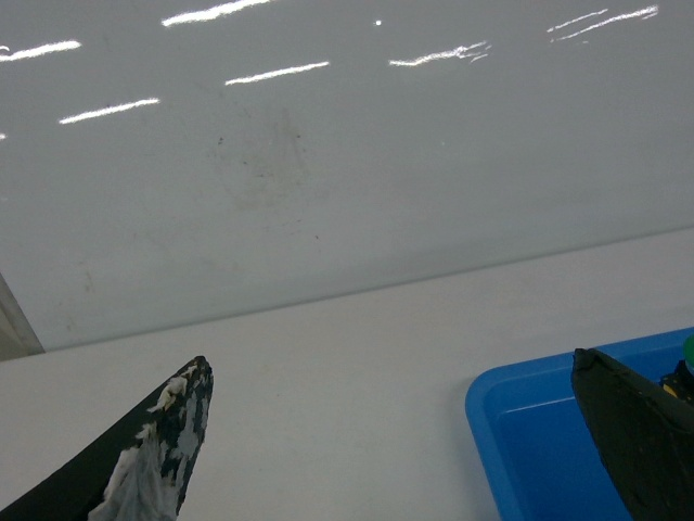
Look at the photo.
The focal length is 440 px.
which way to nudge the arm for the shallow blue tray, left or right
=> right
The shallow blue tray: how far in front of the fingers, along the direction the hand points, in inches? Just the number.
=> 6.6
